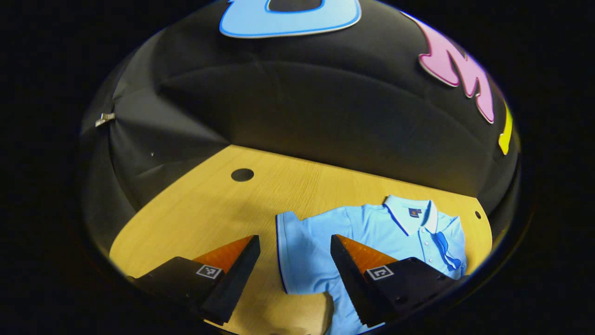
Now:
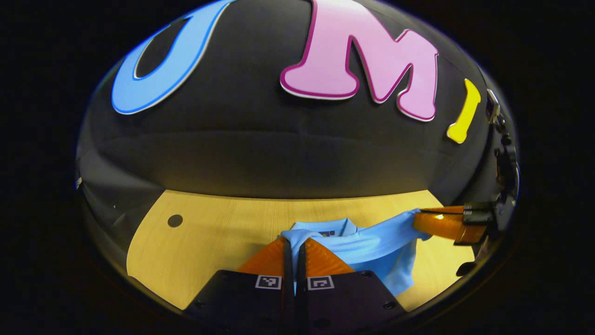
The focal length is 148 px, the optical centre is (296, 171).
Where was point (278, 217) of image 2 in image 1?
[369, 189]
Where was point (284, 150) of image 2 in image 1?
[409, 113]
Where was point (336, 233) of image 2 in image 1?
[423, 213]
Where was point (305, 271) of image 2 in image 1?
on the gripper
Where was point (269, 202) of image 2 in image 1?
[358, 174]
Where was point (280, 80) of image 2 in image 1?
[419, 59]
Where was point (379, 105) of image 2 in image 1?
[468, 99]
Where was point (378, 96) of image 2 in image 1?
[468, 92]
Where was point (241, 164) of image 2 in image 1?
[366, 116]
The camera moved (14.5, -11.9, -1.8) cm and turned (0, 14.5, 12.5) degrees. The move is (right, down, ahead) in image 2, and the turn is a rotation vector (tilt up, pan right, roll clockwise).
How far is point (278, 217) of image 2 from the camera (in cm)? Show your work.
Same point in image 1: (369, 189)
Lens distortion: too large to triangulate
Estimated depth: about 37.0 cm
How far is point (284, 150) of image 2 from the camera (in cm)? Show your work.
Same point in image 1: (409, 113)
Lens distortion: too large to triangulate
Estimated depth: about 26.0 cm
